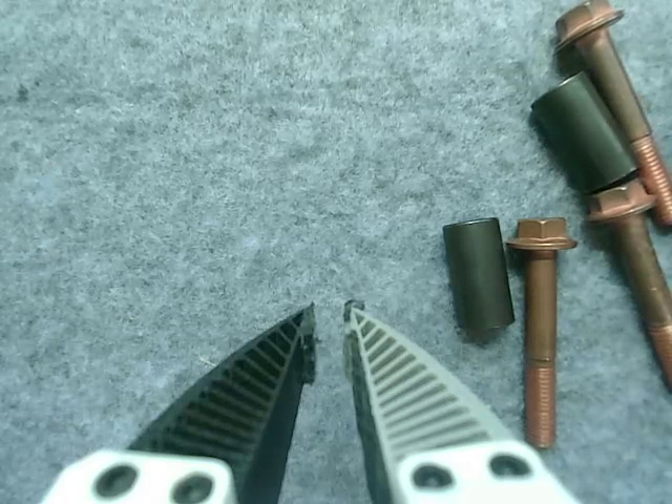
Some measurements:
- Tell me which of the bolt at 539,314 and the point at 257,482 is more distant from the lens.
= bolt at 539,314
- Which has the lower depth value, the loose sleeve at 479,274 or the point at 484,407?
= point at 484,407
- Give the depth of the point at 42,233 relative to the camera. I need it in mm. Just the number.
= 171
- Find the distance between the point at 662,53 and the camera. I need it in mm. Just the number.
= 156
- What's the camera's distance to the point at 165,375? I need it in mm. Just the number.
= 168
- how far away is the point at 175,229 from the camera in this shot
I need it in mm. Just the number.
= 168
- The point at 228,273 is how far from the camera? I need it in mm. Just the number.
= 166
